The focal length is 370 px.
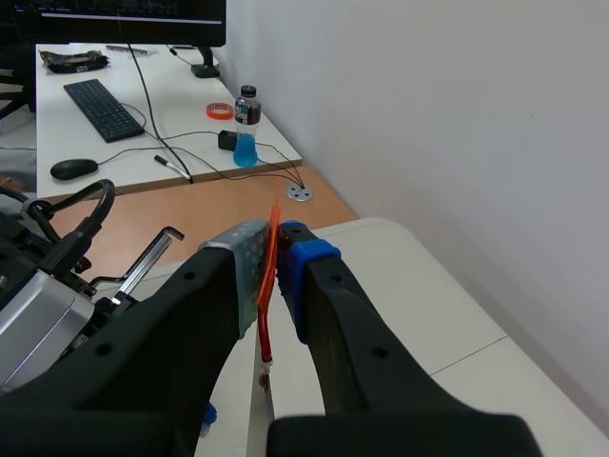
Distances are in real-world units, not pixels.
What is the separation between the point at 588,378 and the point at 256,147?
0.947 meters

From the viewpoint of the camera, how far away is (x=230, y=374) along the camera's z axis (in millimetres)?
406

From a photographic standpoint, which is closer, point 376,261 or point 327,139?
point 376,261

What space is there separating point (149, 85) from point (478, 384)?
4.517 ft

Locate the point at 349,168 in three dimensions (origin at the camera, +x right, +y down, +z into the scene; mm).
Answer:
(103, -148, 968)

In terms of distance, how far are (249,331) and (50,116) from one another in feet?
3.425

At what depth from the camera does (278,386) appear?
40.5 centimetres

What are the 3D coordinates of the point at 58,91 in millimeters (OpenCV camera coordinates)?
(-823, -440, 1203)

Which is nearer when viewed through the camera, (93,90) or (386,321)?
(386,321)

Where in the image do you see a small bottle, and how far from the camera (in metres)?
(246, 138), 1.027 metres

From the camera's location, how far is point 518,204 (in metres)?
0.594

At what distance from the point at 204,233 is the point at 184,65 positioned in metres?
0.998

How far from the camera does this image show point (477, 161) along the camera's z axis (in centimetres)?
64.0

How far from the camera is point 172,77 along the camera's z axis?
141.6 cm

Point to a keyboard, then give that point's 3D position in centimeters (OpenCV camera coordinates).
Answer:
[103, 108], at (-63.9, -36.6, 114.0)

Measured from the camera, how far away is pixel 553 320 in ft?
1.907

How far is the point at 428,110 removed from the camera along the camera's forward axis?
0.705 metres

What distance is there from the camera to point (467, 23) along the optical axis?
1.955 ft

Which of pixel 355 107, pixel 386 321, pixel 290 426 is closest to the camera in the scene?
pixel 290 426
